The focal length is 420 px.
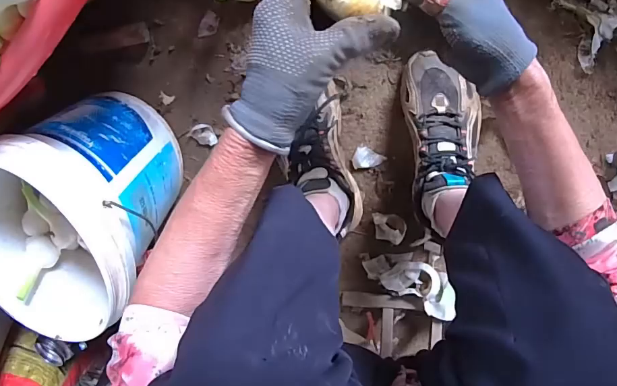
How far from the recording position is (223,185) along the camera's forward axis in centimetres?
29.5

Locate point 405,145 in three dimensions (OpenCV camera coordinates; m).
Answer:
(0.126, -0.063, 0.535)

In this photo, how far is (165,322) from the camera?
1.003ft

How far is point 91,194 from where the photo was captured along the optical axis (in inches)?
14.48

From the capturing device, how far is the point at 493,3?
9.68 inches

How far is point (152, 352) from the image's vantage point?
0.839ft

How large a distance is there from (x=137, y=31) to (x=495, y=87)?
43.3 cm

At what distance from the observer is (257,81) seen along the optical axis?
0.267 m

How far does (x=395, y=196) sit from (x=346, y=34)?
1.145 ft

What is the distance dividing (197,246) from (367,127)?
310mm

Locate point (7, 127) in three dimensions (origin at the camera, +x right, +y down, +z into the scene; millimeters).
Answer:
(-435, -106, 482)

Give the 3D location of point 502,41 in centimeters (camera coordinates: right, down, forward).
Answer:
(13.1, -10.5, 24.7)

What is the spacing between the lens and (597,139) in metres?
0.484

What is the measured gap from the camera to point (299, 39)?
0.255 metres

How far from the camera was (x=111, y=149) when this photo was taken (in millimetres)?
440

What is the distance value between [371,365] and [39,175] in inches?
16.73
